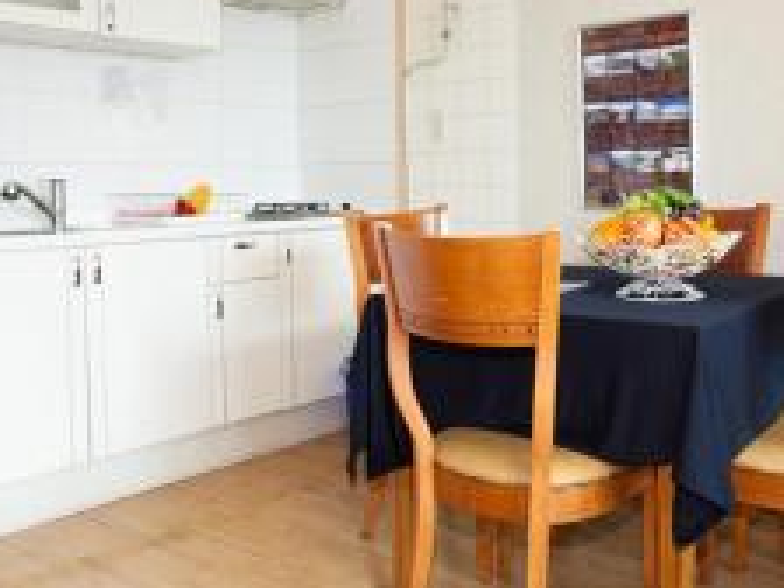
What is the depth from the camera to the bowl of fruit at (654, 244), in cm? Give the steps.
Edges: (586, 236), (740, 236)
Physical size parallel to the image plane: about 34.9 cm
Apparent size = 740 - 586 = 154 px
Focal length: about 870 px
Depth = focal length * physical size / apparent size = 870 * 34.9 / 154 = 197.2 cm
